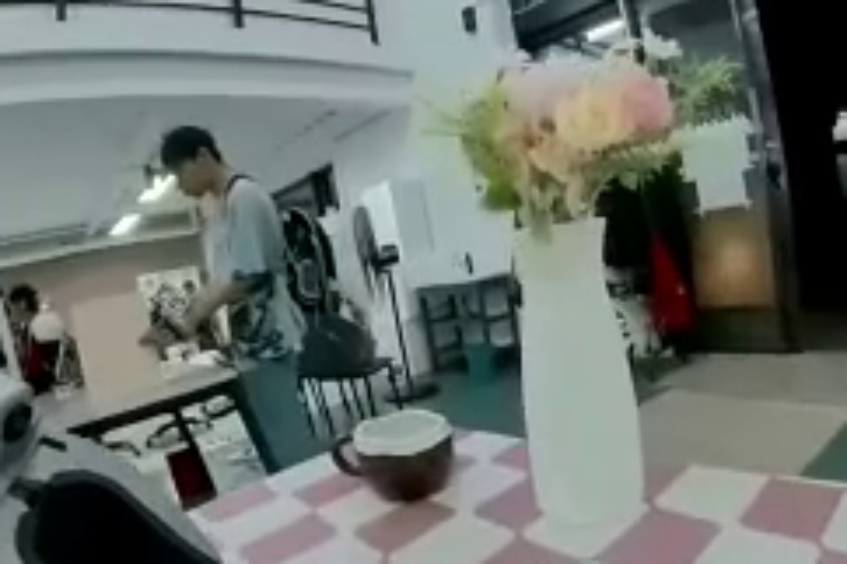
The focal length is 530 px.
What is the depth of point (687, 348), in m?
3.465
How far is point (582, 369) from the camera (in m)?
0.390
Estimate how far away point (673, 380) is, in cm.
301.2
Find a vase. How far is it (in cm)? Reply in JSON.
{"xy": [586, 439], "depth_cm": 39.5}
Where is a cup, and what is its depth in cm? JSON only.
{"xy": [407, 453], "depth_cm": 48.6}
